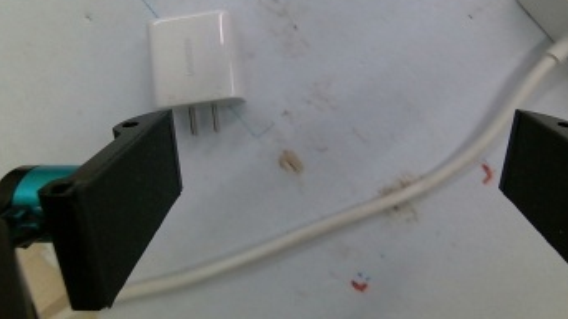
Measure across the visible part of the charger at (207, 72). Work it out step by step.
Physical size ≈ 4.3 cm
Edges: (154, 78), (237, 69)
Size in pixels = √((237 − 154)² + (78 − 69)²) = 83 px
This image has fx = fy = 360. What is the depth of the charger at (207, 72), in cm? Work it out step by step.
Depth = focal length × physical size / size in pixels = 360 × 4.3 / 83 = 18.7 cm
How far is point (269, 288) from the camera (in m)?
0.202
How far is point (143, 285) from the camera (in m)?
0.202
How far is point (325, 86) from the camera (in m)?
0.212
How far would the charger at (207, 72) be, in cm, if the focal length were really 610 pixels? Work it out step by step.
Depth = focal length × physical size / size in pixels = 610 × 4.3 / 83 = 31.6 cm
